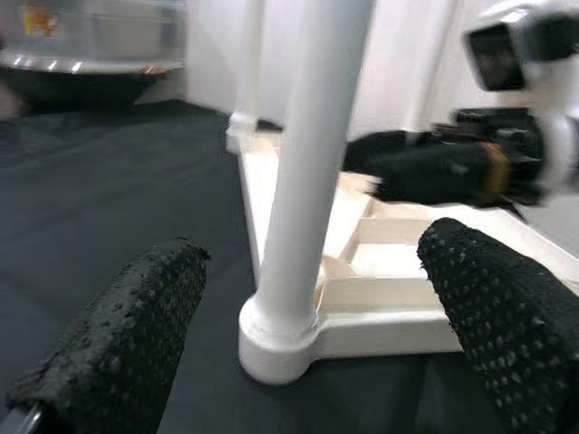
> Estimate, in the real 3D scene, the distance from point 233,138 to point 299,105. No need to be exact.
18 inches
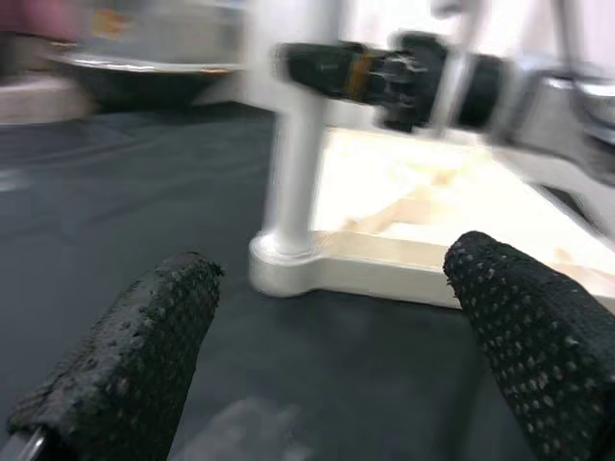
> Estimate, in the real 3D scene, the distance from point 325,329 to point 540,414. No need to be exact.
8 inches
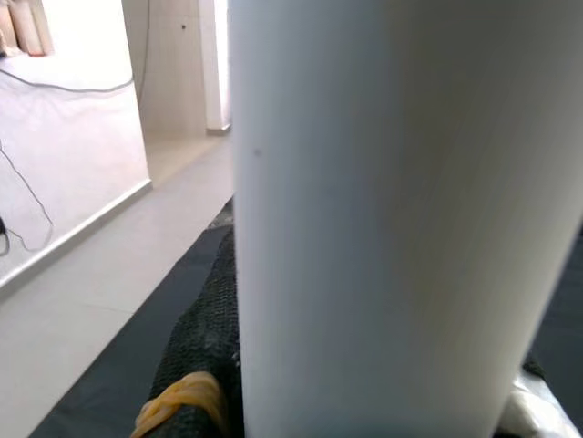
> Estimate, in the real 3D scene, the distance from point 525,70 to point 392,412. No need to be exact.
2 inches
